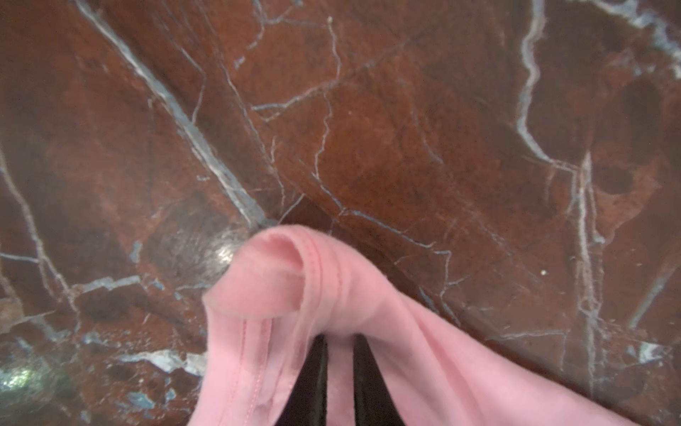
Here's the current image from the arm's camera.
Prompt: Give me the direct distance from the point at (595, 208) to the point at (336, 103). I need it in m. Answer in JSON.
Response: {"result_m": 0.100}

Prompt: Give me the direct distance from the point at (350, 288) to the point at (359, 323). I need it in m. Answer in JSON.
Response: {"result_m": 0.016}

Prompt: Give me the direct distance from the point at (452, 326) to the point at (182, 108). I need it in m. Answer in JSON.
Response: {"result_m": 0.121}

